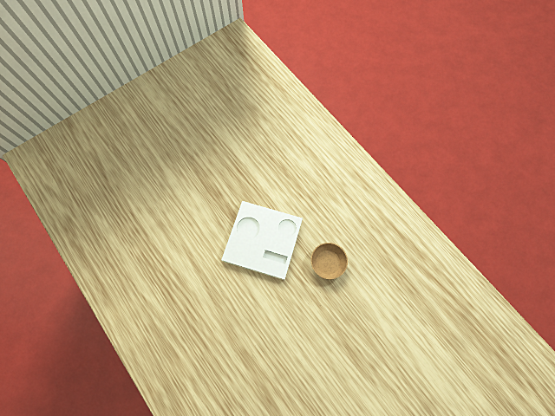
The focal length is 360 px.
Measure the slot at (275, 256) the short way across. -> ~0.018 meters.
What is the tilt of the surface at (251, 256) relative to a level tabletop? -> ~0 degrees.
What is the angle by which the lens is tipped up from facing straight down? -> ~19 degrees.
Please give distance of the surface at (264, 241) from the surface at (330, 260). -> ~0.157 meters.
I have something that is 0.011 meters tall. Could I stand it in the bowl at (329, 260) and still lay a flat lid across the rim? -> Yes.
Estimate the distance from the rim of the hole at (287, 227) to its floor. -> ~0.006 meters.
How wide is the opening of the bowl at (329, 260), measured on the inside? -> ~0.077 meters.
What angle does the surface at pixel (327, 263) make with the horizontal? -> ~0 degrees.
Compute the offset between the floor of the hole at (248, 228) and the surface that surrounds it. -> ~0.007 meters.
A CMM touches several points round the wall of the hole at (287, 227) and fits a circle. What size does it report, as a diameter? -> ~0.042 meters.
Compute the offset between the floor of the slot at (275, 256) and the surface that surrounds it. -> ~0.010 meters.
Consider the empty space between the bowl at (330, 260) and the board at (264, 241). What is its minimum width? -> ~0.042 meters.
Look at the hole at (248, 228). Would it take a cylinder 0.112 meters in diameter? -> No.
